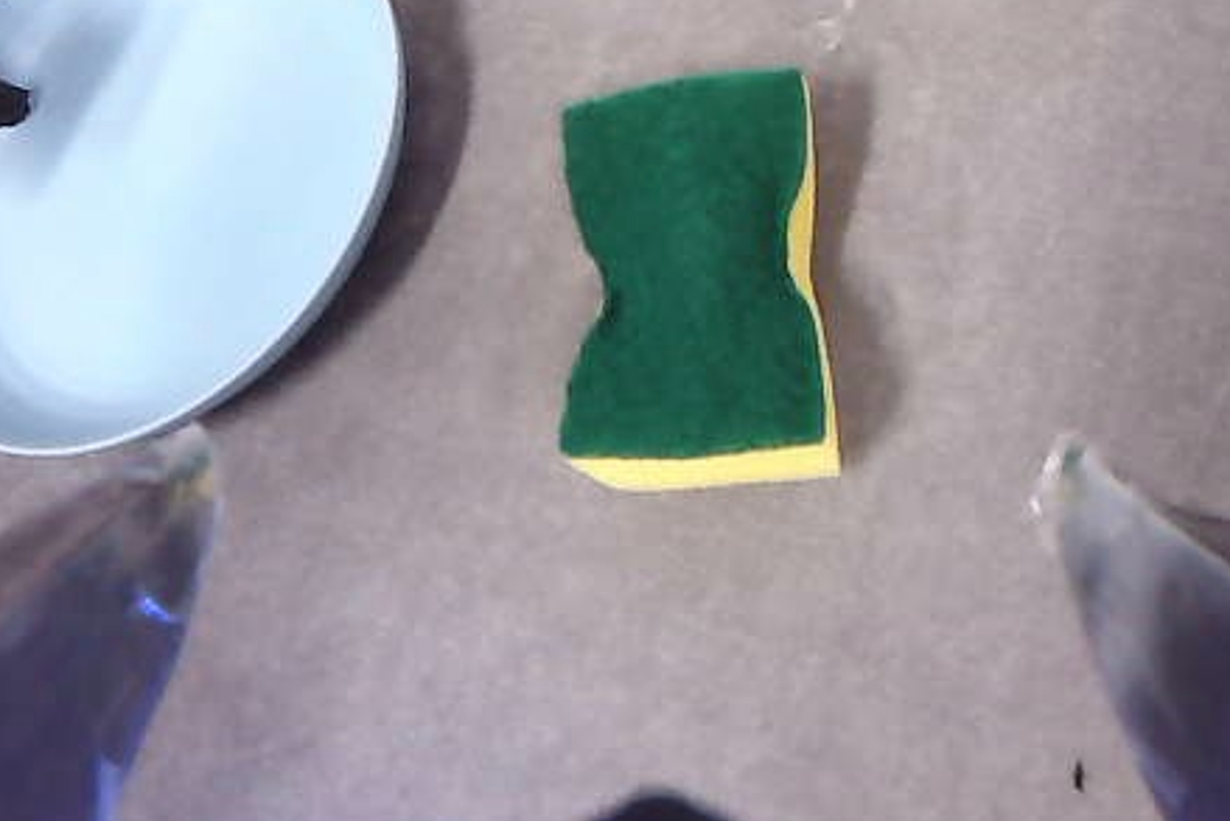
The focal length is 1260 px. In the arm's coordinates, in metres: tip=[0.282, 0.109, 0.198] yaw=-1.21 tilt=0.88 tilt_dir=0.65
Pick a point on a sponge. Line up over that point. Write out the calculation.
Sponge: pixel (701, 385)
Going straight down, the gripper lands at: (890, 690)
Offset right in the image ≈ -0.033 m
Offset up in the image ≈ 0.065 m
Image right, in the arm's axes = (cos(yaw), sin(yaw)) = (cos(-1.21), sin(-1.21)) = (0.353, -0.936)
Image up, in the arm's axes = (-sin(yaw), cos(yaw)) = (0.936, 0.353)
Move = offset right * image right + offset up * image up = -0.033 * (0.353, -0.936) + 0.065 * (0.936, 0.353) = (0.049, 0.054) m
Goal = tip + move = (0.282, 0.109) + (0.049, 0.054) = (0.331, 0.163) m
Length of the move = sqrt(0.049^2 + 0.054^2) = 0.073 m
Lined up already (within 0.02 m)? 0.073 >= 0.02, so no
